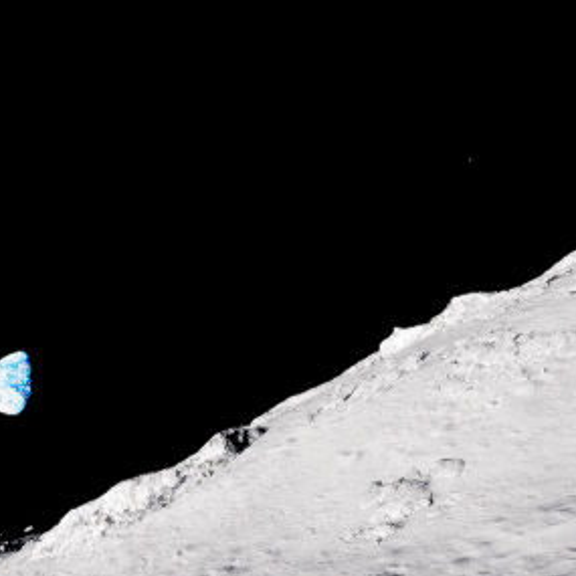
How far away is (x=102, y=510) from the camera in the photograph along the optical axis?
133 ft

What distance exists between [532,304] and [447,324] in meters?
12.2

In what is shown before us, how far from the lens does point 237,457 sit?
1674 inches

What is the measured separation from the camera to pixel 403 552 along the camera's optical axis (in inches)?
787

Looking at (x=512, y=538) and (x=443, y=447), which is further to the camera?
(x=443, y=447)

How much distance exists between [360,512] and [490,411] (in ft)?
25.7

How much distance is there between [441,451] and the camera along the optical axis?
2684 cm

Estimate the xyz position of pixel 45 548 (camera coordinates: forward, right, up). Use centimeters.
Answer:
(4439, -1494, -1681)

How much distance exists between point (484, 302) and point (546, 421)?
29.2m

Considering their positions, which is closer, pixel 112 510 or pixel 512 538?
pixel 512 538

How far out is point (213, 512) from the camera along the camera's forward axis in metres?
34.1

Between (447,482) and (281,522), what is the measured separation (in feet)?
25.7

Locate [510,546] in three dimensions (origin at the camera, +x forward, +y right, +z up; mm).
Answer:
(17060, 6245, -7246)

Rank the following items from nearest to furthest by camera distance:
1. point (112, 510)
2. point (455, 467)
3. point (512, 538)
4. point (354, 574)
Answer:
point (512, 538), point (354, 574), point (455, 467), point (112, 510)

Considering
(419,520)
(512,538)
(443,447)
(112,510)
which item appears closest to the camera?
(512,538)

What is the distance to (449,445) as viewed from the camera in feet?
88.7

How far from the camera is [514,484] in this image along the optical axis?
840 inches

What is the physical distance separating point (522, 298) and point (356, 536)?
1032 inches

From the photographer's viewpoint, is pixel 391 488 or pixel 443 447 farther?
pixel 443 447

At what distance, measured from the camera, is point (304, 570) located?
2208cm

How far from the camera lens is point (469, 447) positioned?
84.9 feet

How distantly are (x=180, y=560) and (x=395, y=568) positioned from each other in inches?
509

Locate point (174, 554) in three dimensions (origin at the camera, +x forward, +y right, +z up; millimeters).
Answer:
(30164, -4777, -12075)
